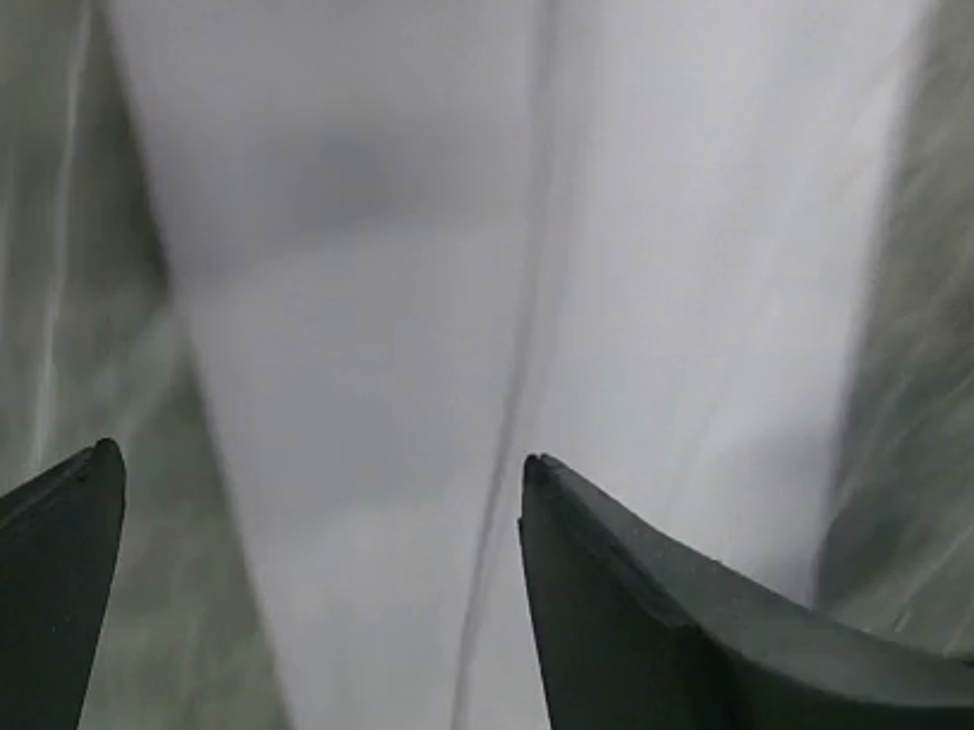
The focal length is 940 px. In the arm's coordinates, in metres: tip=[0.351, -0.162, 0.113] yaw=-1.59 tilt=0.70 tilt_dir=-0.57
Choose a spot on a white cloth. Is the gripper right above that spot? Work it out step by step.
White cloth: at (467, 101)
Where the gripper would land: (185, 331)
Gap right in the image ≈ 0.072 m
Gap up in the image ≈ 0.053 m
Image right, in the arm's axes = (cos(yaw), sin(yaw)) = (cos(-1.59), sin(-1.59)) = (-0.019, -1.000)
Image up, in the arm's axes = (-sin(yaw), cos(yaw)) = (1.000, -0.019)
Move = gap right × image right + gap up × image up = 0.072 × (-0.019, -1.000) + 0.053 × (1.000, -0.019) = (0.052, -0.073) m
Target = tip + move = (0.351, -0.162) + (0.052, -0.073) = (0.403, -0.235) m
Distance to move = √(0.052² + (-0.073)²) = 0.090 m
Lined up (within 0.02 m)? 0.090 ≥ 0.02, so no
